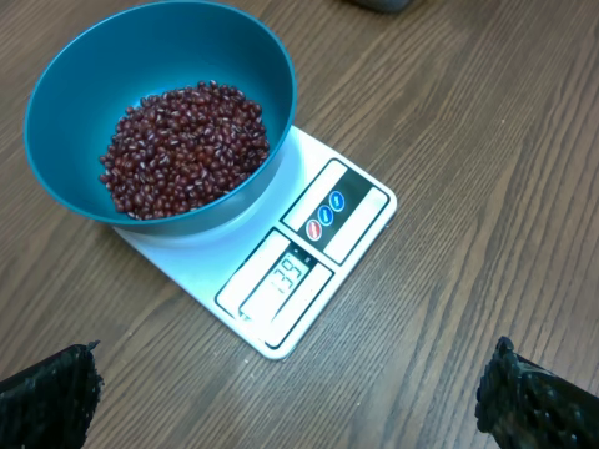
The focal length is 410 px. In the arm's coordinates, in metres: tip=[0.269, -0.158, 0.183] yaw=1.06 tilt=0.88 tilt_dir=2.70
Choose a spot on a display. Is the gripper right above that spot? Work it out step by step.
Display: pixel (288, 275)
Going straight down, the gripper lands at: (314, 393)
Offset right in the image ≈ -0.017 m
Offset up in the image ≈ 0.075 m
Image right, in the arm's axes = (cos(yaw), sin(yaw)) = (cos(1.06), sin(1.06)) = (0.489, 0.872)
Image up, in the arm's axes = (-sin(yaw), cos(yaw)) = (-0.872, 0.489)
Move = offset right · image right + offset up · image up = -0.017 · (0.489, 0.872) + 0.075 · (-0.872, 0.489) = (-0.074, 0.022) m
New position = tip + move = (0.269, -0.158) + (-0.074, 0.022) = (0.195, -0.136) m
Distance to move = √((-0.074)² + 0.022²) = 0.077 m
Lined up (within 0.02 m)? 0.077 ≥ 0.02, so no
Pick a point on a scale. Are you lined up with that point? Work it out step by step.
Scale: pixel (189, 270)
Going straight down, the gripper lands at: (314, 393)
Offset right in the image ≈ -0.087 m
Offset up in the image ≈ 0.079 m
Image right, in the arm's axes = (cos(yaw), sin(yaw)) = (cos(1.06), sin(1.06)) = (0.489, 0.872)
Image up, in the arm's axes = (-sin(yaw), cos(yaw)) = (-0.872, 0.489)
Move = offset right · image right + offset up · image up = -0.087 · (0.489, 0.872) + 0.079 · (-0.872, 0.489) = (-0.111, -0.037) m
New position = tip + move = (0.269, -0.158) + (-0.111, -0.037) = (0.158, -0.195) m
Distance to move = √((-0.111)² + (-0.037)²) = 0.117 m
Lined up (within 0.02 m)? 0.117 ≥ 0.02, so no
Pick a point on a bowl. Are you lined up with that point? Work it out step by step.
Bowl: pixel (64, 112)
Going straight down, the gripper lands at: (314, 393)
Offset right in the image ≈ -0.163 m
Offset up in the image ≈ 0.169 m
Image right, in the arm's axes = (cos(yaw), sin(yaw)) = (cos(1.06), sin(1.06)) = (0.489, 0.872)
Image up, in the arm's axes = (-sin(yaw), cos(yaw)) = (-0.872, 0.489)
Move = offset right · image right + offset up · image up = -0.163 · (0.489, 0.872) + 0.169 · (-0.872, 0.489) = (-0.227, -0.059) m
New position = tip + move = (0.269, -0.158) + (-0.227, -0.059) = (0.042, -0.217) m
Distance to move = √((-0.227)² + (-0.059)²) = 0.235 m
Lined up (within 0.02 m)? 0.235 ≥ 0.02, so no
